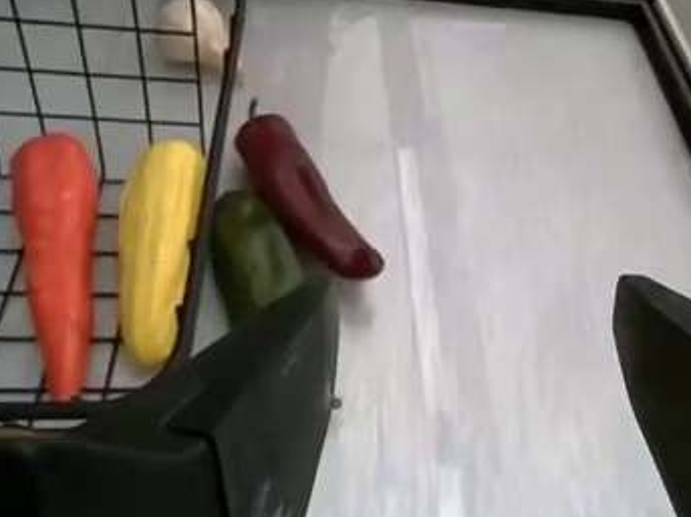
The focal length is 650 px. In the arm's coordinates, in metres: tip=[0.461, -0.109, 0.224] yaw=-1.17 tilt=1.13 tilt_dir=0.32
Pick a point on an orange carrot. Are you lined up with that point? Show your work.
Orange carrot: pixel (57, 256)
Spot straight below the gripper: below the picture
Offset right in the picture ≈ -0.151 m
Offset up in the picture ≈ 0.136 m
Picture right, in the arm's axes = (cos(yaw), sin(yaw)) = (cos(-1.17), sin(-1.17)) = (0.390, -0.921)
Picture up, in the arm's axes = (-sin(yaw), cos(yaw)) = (0.921, 0.390)
Move = offset right × picture right + offset up × picture up = -0.151 × (0.390, -0.921) + 0.136 × (0.921, 0.390) = (0.066, 0.192) m
Goal = tip + move = (0.461, -0.109) + (0.066, 0.192) = (0.527, 0.083) m
Length of the move = √(0.066² + 0.192²) = 0.203 m
Lined up (within 0.02 m)? 0.203 ≥ 0.02, so no
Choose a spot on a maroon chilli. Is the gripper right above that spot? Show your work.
Maroon chilli: pixel (305, 194)
Spot straight below the gripper: below the picture
Offset right in the picture ≈ -0.036 m
Offset up in the picture ≈ 0.189 m
Picture right, in the arm's axes = (cos(yaw), sin(yaw)) = (cos(-1.17), sin(-1.17)) = (0.390, -0.921)
Picture up, in the arm's axes = (-sin(yaw), cos(yaw)) = (0.921, 0.390)
Move = offset right × picture right + offset up × picture up = -0.036 × (0.390, -0.921) + 0.189 × (0.921, 0.390) = (0.160, 0.107) m
Goal = tip + move = (0.461, -0.109) + (0.160, 0.107) = (0.621, -0.002) m
Length of the move = √(0.160² + 0.107²) = 0.192 m
Lined up (within 0.02 m)? 0.192 ≥ 0.02, so no
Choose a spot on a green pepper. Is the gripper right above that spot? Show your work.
Green pepper: pixel (250, 256)
Spot straight below the gripper: below the picture
Offset right in the picture ≈ -0.060 m
Offset up in the picture ≈ 0.148 m
Picture right, in the arm's axes = (cos(yaw), sin(yaw)) = (cos(-1.17), sin(-1.17)) = (0.390, -0.921)
Picture up, in the arm's axes = (-sin(yaw), cos(yaw)) = (0.921, 0.390)
Move = offset right × picture right + offset up × picture up = -0.060 × (0.390, -0.921) + 0.148 × (0.921, 0.390) = (0.113, 0.113) m
Goal = tip + move = (0.461, -0.109) + (0.113, 0.113) = (0.574, 0.004) m
Length of the move = √(0.113² + 0.113²) = 0.160 m
Lined up (within 0.02 m)? 0.160 ≥ 0.02, so no
